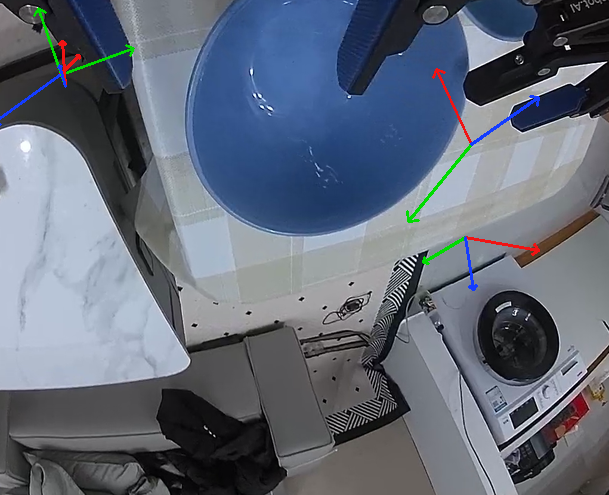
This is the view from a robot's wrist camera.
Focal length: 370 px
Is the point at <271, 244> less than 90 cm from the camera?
yes
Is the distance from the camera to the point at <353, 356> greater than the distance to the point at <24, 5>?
yes
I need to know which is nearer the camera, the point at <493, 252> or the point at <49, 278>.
the point at <49, 278>
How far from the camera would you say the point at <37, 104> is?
approximately 32.0 cm
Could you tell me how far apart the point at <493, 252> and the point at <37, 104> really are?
approximately 217.4 cm
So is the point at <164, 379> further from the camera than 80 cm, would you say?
yes
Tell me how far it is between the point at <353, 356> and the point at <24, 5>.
approximately 227.8 cm
